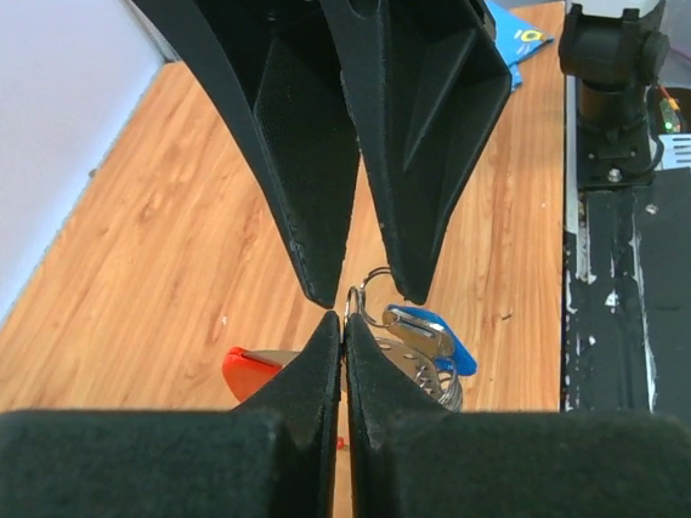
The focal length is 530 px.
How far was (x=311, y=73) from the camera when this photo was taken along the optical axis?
0.17 meters

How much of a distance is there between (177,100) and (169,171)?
7.14 inches

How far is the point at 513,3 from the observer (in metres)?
0.80

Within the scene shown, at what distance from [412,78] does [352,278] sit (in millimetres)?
430

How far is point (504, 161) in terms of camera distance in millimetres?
592

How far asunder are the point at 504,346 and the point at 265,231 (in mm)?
323

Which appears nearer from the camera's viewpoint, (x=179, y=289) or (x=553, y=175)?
(x=553, y=175)

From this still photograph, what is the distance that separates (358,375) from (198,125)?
2.659 feet

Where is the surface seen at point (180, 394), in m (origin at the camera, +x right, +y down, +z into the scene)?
(-0.175, 0.144, 0.555)

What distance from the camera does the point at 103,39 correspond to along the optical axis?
895 mm

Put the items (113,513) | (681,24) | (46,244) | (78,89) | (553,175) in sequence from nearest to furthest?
(113,513) → (553,175) → (681,24) → (46,244) → (78,89)

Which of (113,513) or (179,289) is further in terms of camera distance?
(179,289)

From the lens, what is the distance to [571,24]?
1.547 feet

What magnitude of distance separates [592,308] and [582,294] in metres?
0.02

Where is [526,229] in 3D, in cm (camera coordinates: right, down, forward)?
(18.4, -3.0, 53.4)

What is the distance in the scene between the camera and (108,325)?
0.65 meters

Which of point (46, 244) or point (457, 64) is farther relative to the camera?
point (46, 244)

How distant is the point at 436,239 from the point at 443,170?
2.3 centimetres

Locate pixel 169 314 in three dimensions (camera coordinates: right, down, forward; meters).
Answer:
(-0.210, 0.066, 0.624)

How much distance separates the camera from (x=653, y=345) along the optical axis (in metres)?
0.43

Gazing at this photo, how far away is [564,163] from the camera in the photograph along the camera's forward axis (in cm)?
56.7

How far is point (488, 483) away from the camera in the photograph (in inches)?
1.25

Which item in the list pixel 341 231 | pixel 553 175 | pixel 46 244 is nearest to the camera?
pixel 341 231
